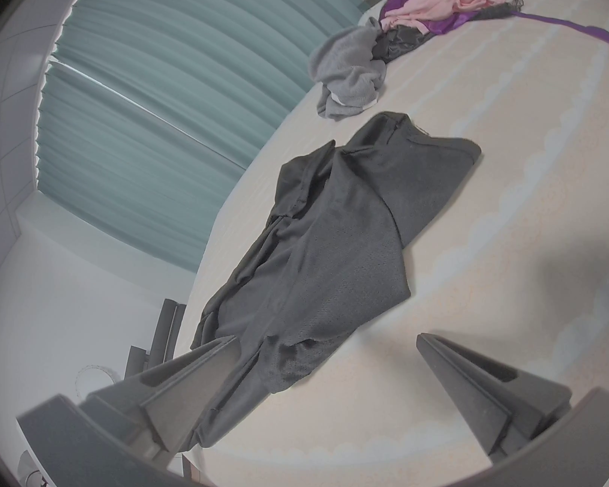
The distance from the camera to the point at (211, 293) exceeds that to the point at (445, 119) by 38.2 cm.
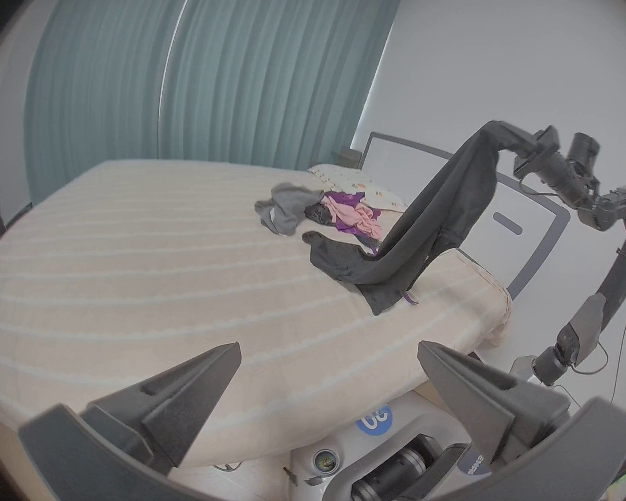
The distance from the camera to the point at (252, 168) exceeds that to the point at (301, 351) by 92.4 cm.
